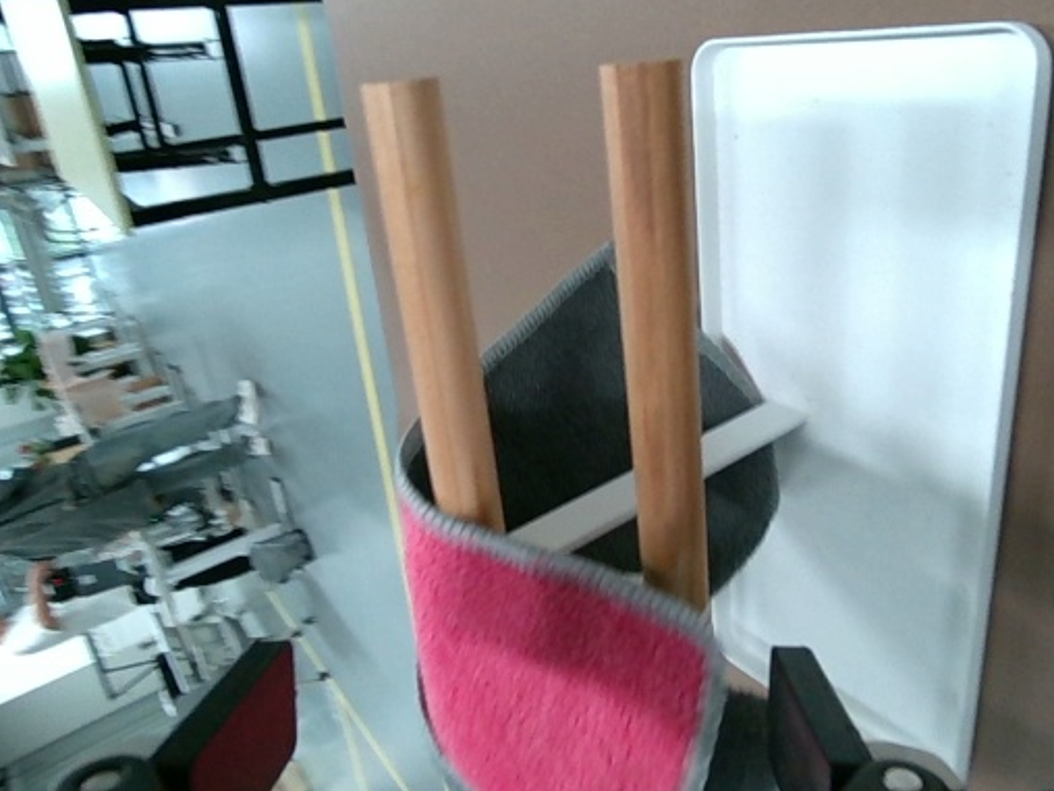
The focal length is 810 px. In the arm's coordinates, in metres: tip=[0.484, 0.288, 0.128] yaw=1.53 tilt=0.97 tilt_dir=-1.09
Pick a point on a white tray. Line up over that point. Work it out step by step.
White tray: at (866, 160)
Where the gripper would land: (578, 632)
Gap right in the image ~ -0.027 m (as if seen from straight overhead; perspective puts the point's pixel right of the landing spot)
Gap up in the image ~ 0.072 m
Image right, in the arm's axes = (cos(yaw), sin(yaw)) = (cos(1.53), sin(1.53)) = (0.041, 0.999)
Image up, in the arm's axes = (-sin(yaw), cos(yaw)) = (-0.999, 0.041)
Move = gap right * image right + gap up * image up = -0.027 * (0.041, 0.999) + 0.072 * (-0.999, 0.041) = (-0.073, -0.024) m
Goal = tip + move = (0.484, 0.288) + (-0.073, -0.024) = (0.411, 0.264) m
Distance to move = sqrt((-0.073)**2 + (-0.024)**2) = 0.077 m
Lined up before the move (within 0.02 m)? 0.077 >= 0.02, so no
